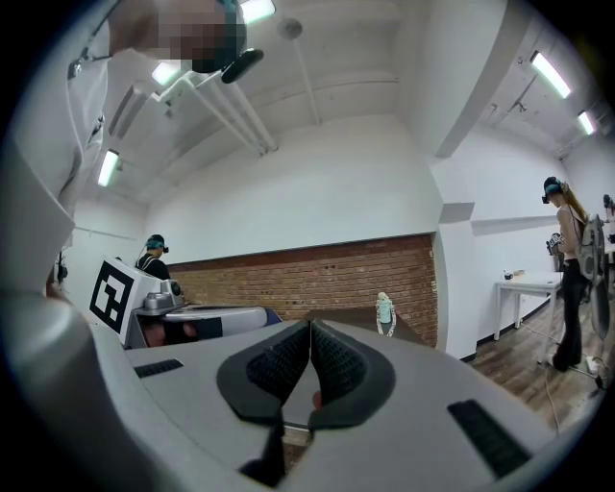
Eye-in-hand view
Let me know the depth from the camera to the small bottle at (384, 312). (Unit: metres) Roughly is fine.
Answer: 1.00 metres
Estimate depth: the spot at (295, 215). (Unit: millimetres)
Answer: 1661 millimetres
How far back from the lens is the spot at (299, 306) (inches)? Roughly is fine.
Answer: 67 inches
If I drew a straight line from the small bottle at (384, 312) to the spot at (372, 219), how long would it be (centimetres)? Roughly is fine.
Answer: 93 centimetres
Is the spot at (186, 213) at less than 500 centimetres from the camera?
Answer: Yes
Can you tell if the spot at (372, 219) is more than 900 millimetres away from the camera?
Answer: Yes
